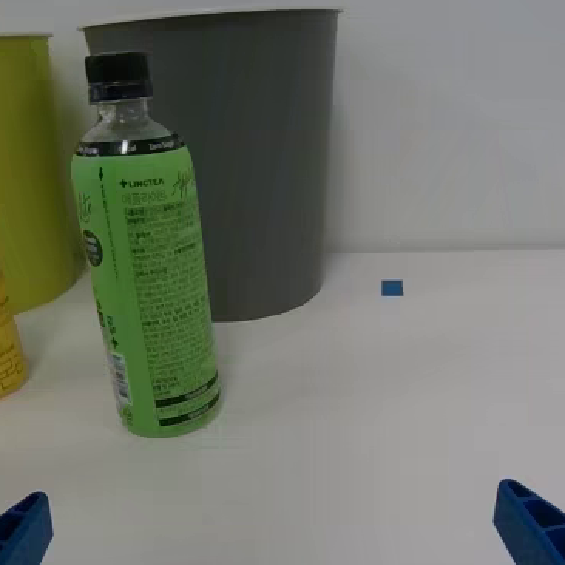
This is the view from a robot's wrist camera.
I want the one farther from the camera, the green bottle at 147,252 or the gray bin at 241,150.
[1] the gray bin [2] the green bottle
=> 1
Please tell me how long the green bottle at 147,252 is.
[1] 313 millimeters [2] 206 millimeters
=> 2
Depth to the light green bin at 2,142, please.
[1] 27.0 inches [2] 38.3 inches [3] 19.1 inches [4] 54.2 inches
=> 3
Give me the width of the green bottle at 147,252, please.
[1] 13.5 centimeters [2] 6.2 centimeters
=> 2
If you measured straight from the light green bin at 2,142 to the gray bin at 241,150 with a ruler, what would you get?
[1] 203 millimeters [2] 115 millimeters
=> 1
